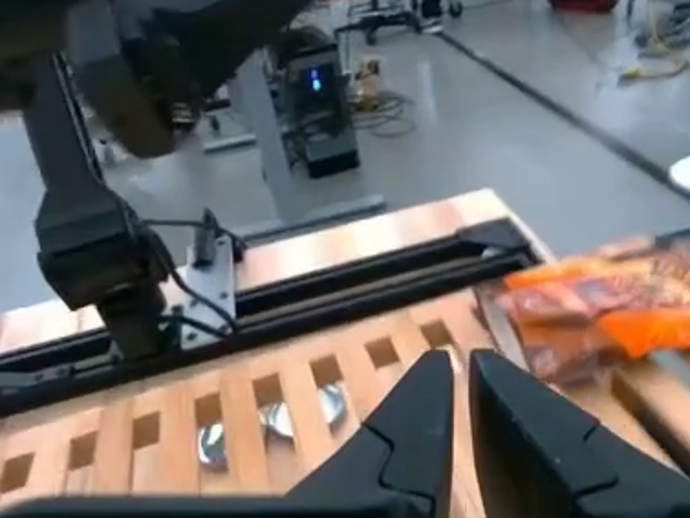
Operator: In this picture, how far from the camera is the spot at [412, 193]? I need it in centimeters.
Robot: Approximately 234.9 cm.
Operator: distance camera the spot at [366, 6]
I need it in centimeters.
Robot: The spot at [366, 6] sits about 459.8 cm away.
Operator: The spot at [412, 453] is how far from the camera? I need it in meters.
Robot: It's 0.066 m away.
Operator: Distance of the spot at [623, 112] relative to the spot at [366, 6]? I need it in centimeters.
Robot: Close to 257.2 cm.
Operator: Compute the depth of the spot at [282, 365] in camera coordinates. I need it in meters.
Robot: About 0.277 m.
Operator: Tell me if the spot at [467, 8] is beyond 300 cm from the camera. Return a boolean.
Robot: true
